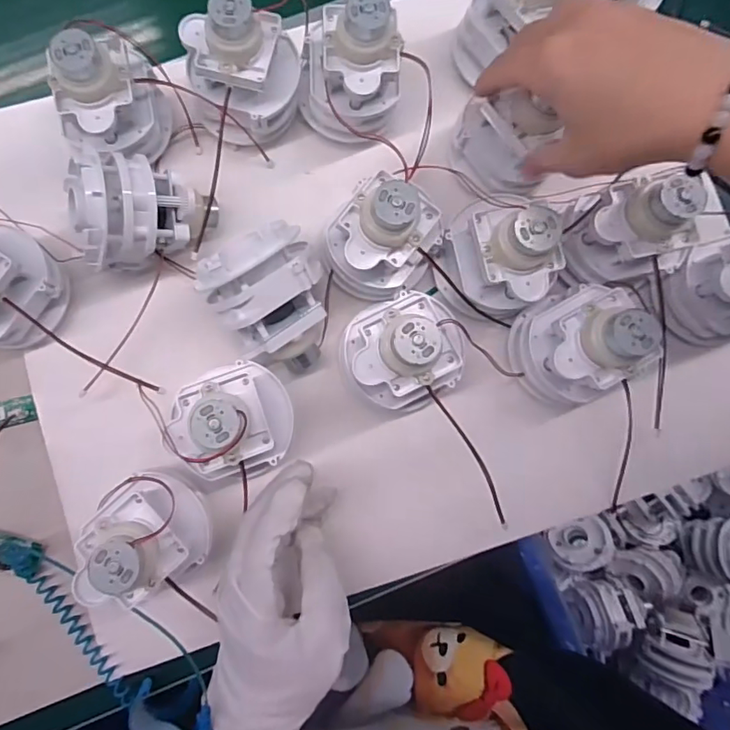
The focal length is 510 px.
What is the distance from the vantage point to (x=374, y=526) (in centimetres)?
35.4

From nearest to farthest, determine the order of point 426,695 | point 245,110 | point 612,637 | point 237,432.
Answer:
point 237,432
point 245,110
point 426,695
point 612,637

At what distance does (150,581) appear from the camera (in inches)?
9.70

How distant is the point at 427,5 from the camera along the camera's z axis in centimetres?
34.6

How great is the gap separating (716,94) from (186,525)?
1.011 ft

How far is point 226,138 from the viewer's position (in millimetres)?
329

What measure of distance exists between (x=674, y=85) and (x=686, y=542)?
2.119 ft

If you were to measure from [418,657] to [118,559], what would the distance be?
0.222 m

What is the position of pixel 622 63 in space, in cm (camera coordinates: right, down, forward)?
(10.1, -12.3, 21.6)

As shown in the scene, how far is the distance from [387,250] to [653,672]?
0.623m

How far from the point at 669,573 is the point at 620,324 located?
529 mm

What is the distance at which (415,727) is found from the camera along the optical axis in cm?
29.7

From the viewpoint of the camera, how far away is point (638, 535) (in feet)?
2.328

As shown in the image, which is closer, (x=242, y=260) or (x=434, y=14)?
(x=242, y=260)

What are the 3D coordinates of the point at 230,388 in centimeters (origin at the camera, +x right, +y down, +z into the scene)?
(-7.5, 1.2, 26.5)

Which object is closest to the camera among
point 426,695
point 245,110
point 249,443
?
point 249,443

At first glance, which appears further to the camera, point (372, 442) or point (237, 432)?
point (372, 442)

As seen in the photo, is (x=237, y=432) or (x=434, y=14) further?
(x=434, y=14)

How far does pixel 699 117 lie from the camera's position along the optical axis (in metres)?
0.202

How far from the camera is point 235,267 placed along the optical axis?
25.9 centimetres

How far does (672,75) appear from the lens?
0.681 ft

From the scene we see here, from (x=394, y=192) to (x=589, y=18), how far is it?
107 millimetres

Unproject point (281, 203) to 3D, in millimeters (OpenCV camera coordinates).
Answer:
(-60, -110, 332)
